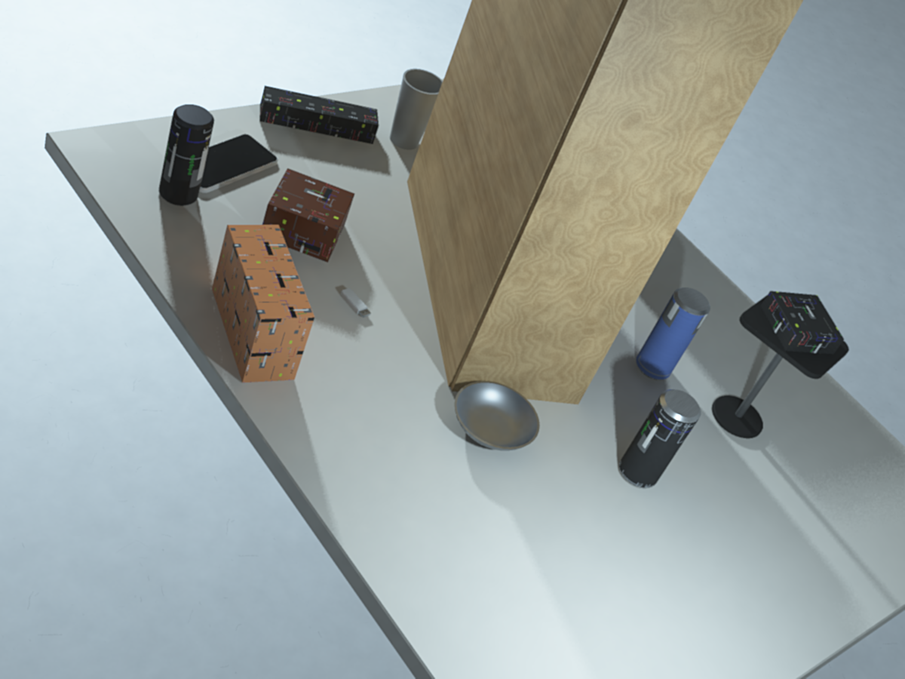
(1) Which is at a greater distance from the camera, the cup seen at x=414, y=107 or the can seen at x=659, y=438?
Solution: The cup.
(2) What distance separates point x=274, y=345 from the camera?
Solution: About 142 cm.
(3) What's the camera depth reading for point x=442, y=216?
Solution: About 166 cm.
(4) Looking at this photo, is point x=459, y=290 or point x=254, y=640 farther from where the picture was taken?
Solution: Point x=254, y=640.
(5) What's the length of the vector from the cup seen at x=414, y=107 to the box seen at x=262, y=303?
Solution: About 57 cm.
